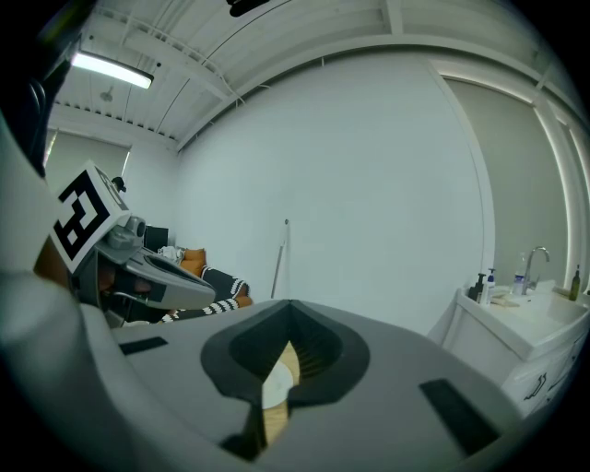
<question>Estimate the real-world distance between the spot at pixel <211, 249> and the spot at pixel <244, 284>. [centimeters]</question>
<answer>about 58.1 cm</answer>
<question>Camera-to-spot at pixel <269, 214> range? [centimeters]</question>
<answer>about 94.0 cm</answer>
<question>Is the camera more than 100 cm away from the spot at pixel <168, 194>? Reply YES or NO.</question>
<answer>YES</answer>
